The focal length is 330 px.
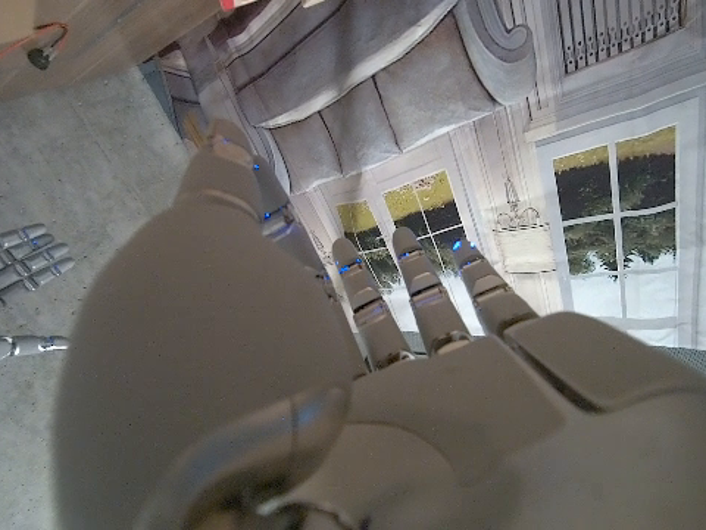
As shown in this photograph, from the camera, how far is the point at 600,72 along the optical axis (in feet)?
1.656

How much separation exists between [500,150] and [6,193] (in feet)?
3.292

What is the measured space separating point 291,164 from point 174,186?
0.393m

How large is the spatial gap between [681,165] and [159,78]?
1.128m

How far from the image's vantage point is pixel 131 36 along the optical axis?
1.981ft

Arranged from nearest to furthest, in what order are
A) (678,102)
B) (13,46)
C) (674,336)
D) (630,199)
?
(13,46)
(678,102)
(630,199)
(674,336)

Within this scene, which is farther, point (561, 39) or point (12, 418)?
point (12, 418)

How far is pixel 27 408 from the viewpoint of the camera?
0.690 meters

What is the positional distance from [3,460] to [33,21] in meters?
0.765

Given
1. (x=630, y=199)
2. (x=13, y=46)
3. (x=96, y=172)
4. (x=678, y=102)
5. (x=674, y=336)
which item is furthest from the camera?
(x=96, y=172)

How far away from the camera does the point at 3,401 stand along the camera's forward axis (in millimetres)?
661

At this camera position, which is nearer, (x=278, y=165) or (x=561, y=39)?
(x=561, y=39)

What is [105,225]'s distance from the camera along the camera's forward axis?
0.832 m

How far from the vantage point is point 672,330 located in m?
0.652

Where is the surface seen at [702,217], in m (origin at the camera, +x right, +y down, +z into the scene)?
(0.573, -0.071, 0.543)

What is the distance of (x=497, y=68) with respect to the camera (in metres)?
0.561

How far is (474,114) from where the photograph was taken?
0.613 meters

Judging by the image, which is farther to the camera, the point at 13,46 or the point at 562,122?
the point at 562,122

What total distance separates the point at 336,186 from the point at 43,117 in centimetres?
67.3

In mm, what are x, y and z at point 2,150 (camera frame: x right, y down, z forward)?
(-727, -216, 681)

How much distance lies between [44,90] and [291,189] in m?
0.562

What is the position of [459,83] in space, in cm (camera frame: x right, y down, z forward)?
(19.0, -29.8, 59.6)

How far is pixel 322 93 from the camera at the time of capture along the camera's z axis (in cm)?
73.7
